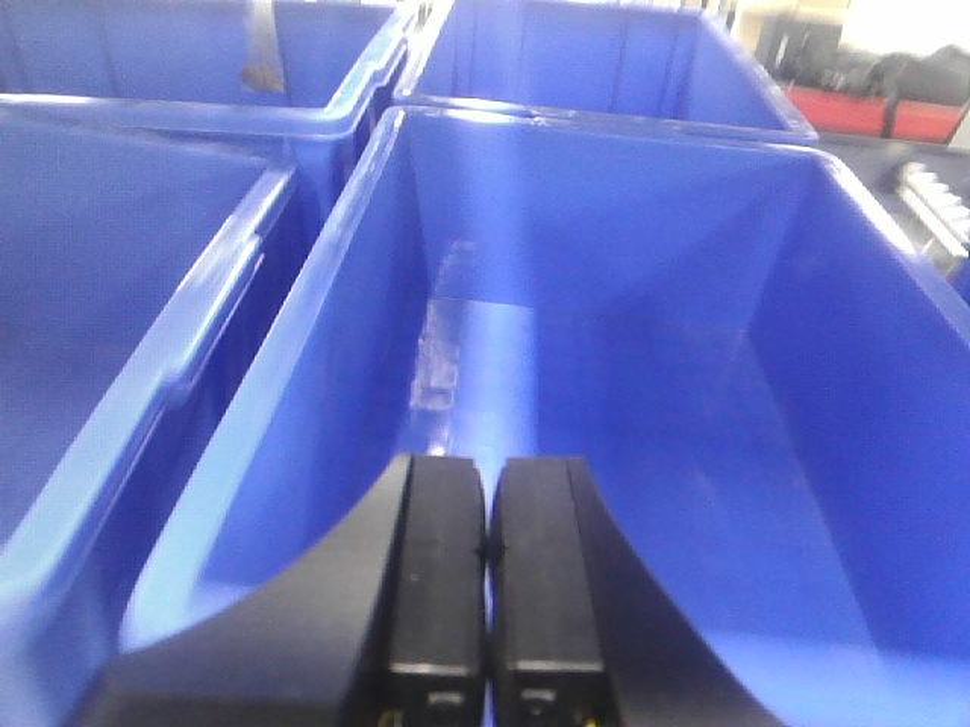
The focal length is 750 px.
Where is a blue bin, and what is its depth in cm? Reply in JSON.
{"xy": [658, 67], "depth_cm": 97.6}
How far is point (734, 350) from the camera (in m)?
0.63
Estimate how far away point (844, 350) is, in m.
0.49
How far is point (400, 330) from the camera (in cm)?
58.3
